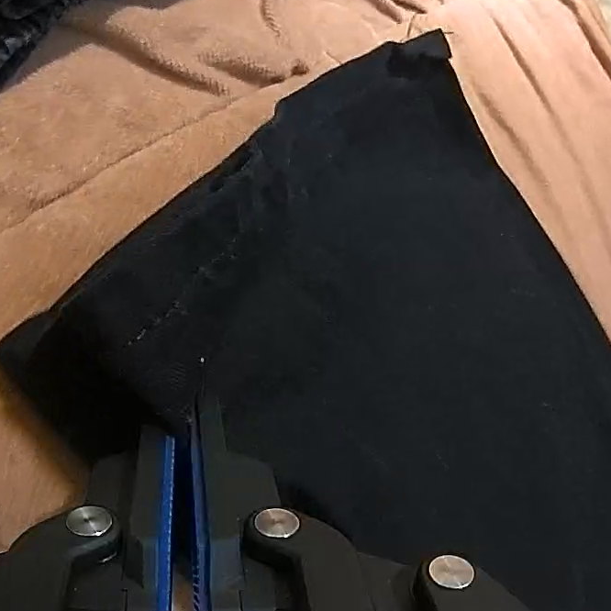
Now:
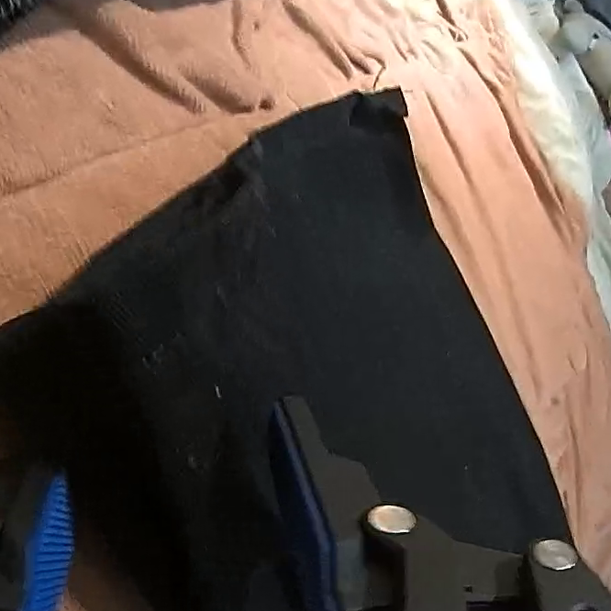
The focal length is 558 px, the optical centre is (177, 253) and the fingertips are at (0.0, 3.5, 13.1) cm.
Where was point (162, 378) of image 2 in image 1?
[185, 357]
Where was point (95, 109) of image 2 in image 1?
[113, 116]
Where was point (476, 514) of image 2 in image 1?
[559, 457]
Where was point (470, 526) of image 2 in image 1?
[554, 469]
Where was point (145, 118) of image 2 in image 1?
[165, 113]
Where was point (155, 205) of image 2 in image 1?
[177, 192]
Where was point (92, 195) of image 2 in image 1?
[114, 196]
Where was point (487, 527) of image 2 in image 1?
[572, 470]
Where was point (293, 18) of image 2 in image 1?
out of view
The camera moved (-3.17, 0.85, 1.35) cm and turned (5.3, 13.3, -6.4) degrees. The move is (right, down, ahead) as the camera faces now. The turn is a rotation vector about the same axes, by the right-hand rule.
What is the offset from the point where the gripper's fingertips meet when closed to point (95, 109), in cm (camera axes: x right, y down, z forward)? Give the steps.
Match in image 1: (113, 116)
Lens distortion: small
Corrected for the turn = (113, 116) rotated by (-5.3, -13.3, 6.4) degrees = (-8, 150)
Disparity in x = -8 - 95 = -103 px
Pixels from centre = -8 - 177 = -185 px
Depth = (focal length * move right - pixels from centre * move ahead) / disparity = (558 * (-3.17) - (-185) * 1.35) / (-103) = (-1768.86 - (-249.75)) / (-103) = -1519.11 / (-103) = 14.7 cm
Right of the camera ≈ -2.2 cm
Down from the camera ≈ -4.0 cm
From the fingertips = (right, down, depth) - fingertips = (-2.2, -4.0, 14.7) - (0.0, 3.5, 13.1) = (-2.2, -7.5, 1.6) cm
Between the fingers? no
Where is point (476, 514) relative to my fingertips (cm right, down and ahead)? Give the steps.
Match in image 1: (559, 457)
Lens distortion: too large to triangulate
Depth ≈ 21.4 cm
Right of the camera ≈ 14.1 cm
Down from the camera ≈ 12.2 cm
From the fingertips = (right, down, depth) - fingertips = (14.1, 12.2, 21.4) - (0.0, 3.5, 13.1) = (14.1, 8.7, 8.3) cm
Between the fingers? no
